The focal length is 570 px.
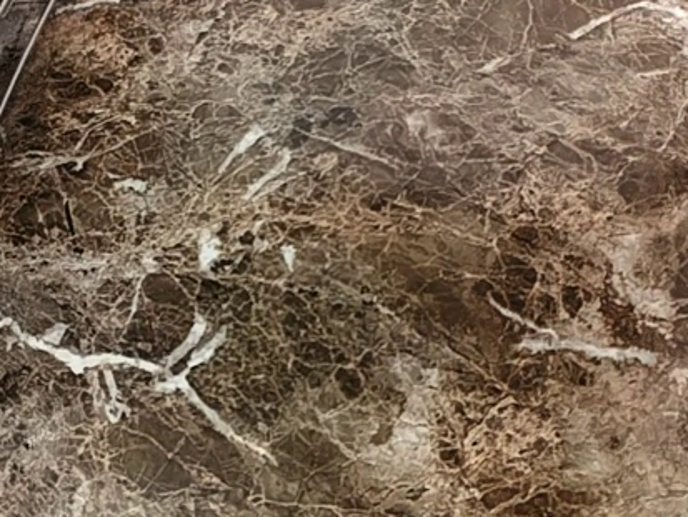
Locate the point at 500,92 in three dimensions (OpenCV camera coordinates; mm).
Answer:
(57, -60, 197)

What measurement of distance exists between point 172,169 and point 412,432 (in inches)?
5.25

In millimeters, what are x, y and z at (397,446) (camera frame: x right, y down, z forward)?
(18, 60, 177)

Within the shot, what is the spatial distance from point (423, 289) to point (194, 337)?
83 mm

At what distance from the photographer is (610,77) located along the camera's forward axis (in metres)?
0.191

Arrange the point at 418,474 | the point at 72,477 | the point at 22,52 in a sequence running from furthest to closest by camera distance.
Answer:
the point at 22,52, the point at 72,477, the point at 418,474

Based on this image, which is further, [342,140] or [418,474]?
[342,140]

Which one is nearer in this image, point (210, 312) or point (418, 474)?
point (418, 474)

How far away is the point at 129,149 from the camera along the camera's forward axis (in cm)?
22.2

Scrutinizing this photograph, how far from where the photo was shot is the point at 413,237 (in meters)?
0.191

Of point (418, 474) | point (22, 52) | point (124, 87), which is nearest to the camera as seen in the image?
point (418, 474)

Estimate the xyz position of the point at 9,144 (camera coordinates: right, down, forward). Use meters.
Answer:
(-0.160, -0.057, 0.238)

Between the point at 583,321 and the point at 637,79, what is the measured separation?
3.68 inches

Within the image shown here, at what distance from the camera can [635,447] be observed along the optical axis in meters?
0.162

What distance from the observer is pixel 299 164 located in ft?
0.673

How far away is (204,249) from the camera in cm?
20.5

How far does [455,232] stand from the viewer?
0.189m

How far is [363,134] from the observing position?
203mm

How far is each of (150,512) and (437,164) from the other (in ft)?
0.532

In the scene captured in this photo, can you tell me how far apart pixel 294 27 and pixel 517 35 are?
0.089 meters

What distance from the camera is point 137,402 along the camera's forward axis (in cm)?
19.7

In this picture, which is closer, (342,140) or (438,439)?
(438,439)

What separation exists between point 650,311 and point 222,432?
15.1cm
